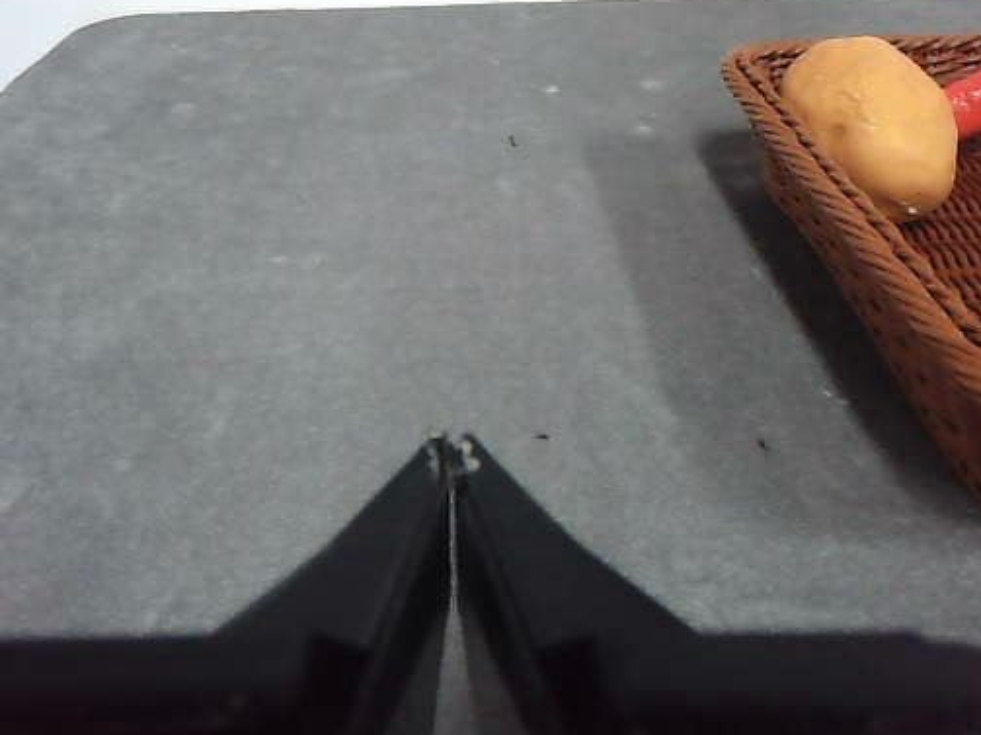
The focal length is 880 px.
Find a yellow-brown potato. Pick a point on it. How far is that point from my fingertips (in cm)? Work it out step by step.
Where the fingertips would meet: pixel (450, 464), depth ≈ 13.3 cm
Yellow-brown potato: pixel (863, 100), depth ≈ 36.0 cm
Forward = object depth − fingertip depth = 36.0 − 13.3 = 22.7 cm
Right of the fingertips ≈ 16.6 cm
Down from the fingertips ≈ -10.2 cm
Total distance = √(forward² + right² + down²) = √(22.7² + 16.6² + (-10.2)²) = 29.9 cm
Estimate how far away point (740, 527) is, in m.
0.266
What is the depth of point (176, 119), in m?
0.544
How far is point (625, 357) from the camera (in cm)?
33.5
